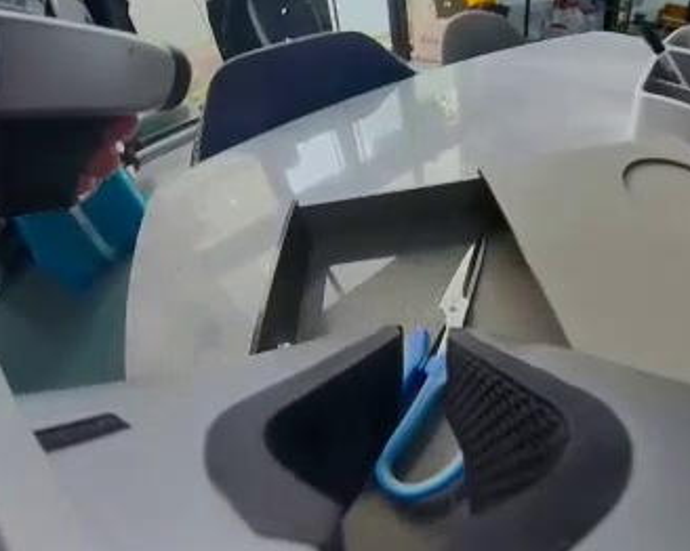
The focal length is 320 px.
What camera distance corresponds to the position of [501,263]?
0.186 metres

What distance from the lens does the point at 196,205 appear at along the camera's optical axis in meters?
0.315

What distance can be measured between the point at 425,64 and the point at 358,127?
8.867 ft

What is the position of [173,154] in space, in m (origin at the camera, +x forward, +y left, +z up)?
(2.157, 1.278, 0.785)

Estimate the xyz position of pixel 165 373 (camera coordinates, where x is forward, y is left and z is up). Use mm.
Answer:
(203, 113, -65)

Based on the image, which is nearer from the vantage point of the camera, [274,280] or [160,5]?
[274,280]

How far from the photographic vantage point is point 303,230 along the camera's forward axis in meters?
0.223

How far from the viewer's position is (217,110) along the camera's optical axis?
413 millimetres

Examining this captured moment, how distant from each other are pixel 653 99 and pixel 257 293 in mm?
381

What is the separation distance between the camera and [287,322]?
0.621 feet

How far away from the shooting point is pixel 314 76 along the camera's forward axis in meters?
0.428

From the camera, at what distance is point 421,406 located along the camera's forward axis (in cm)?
14.4

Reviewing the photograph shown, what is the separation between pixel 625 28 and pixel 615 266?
647.4cm

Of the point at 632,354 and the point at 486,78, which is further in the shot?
the point at 486,78

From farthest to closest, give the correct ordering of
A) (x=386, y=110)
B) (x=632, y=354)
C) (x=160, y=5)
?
(x=160, y=5) > (x=386, y=110) > (x=632, y=354)

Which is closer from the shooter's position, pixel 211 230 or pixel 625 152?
pixel 625 152

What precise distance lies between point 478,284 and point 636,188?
0.118 m

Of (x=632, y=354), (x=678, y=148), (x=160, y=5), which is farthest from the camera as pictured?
(x=160, y=5)

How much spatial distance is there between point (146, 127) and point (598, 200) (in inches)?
104.24

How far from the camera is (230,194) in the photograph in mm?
314

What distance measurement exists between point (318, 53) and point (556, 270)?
1.556 feet

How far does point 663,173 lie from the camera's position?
13.3 centimetres

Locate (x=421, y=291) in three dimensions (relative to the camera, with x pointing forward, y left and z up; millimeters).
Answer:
(191, -45, -11)
